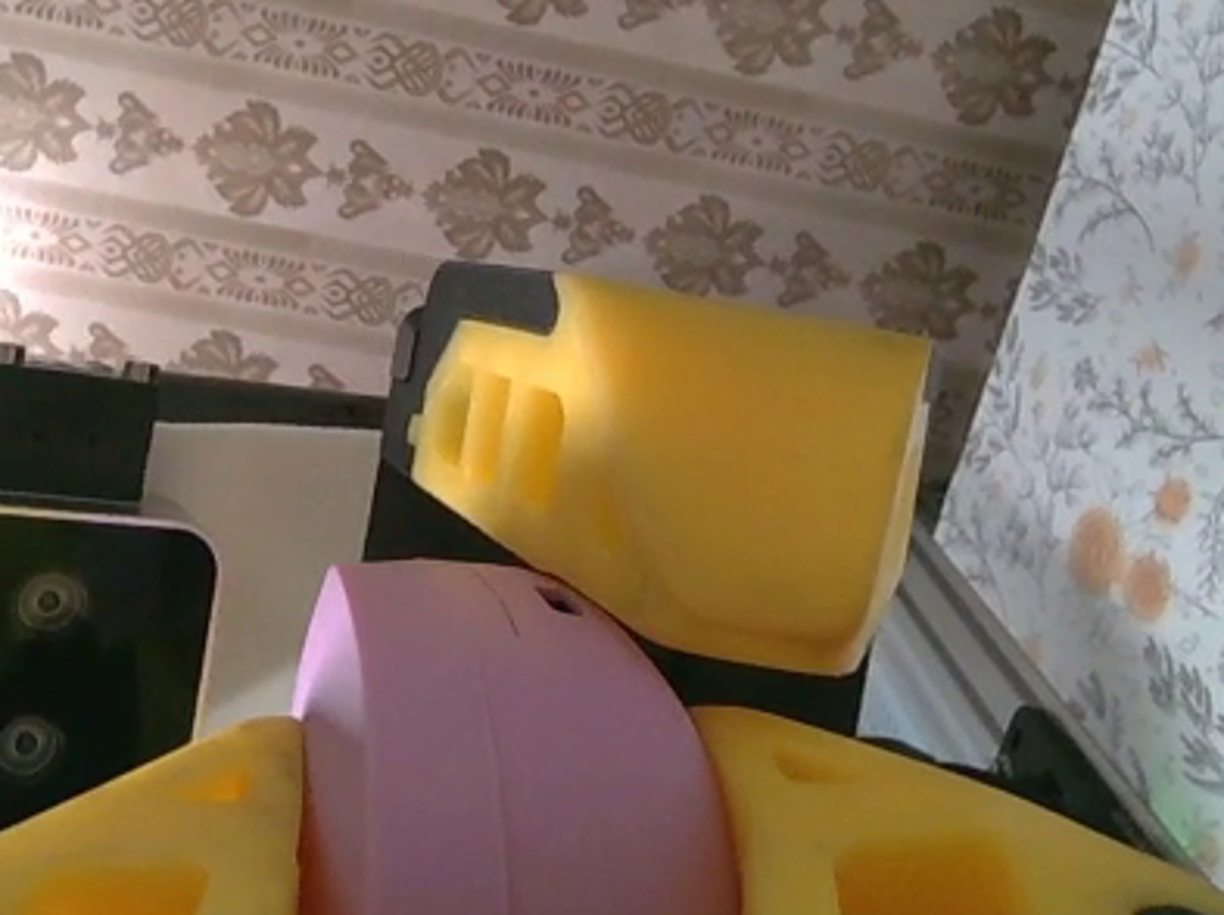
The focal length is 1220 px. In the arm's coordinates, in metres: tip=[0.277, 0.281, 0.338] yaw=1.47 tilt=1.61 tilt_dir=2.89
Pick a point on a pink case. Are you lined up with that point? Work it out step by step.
Pink case: at (521, 872)
Going straight down, the gripper lands at: (507, 776)
Offset right in the image ≈ 0.009 m
Offset up in the image ≈ -0.020 m
Image right, in the arm's axes = (cos(yaw), sin(yaw)) = (cos(1.47), sin(1.47)) = (0.101, 0.995)
Image up, in the arm's axes = (-sin(yaw), cos(yaw)) = (-0.995, 0.101)
Move = offset right · image right + offset up · image up = 0.009 · (0.101, 0.995) + (-0.020) · (-0.995, 0.101) = (0.021, 0.007) m
Target = tip + move = (0.277, 0.281) + (0.021, 0.007) = (0.298, 0.288) m
Distance to move = √(0.021² + 0.007²) = 0.022 m
Lined up (within 0.02 m)? 0.022 ≥ 0.02, so no
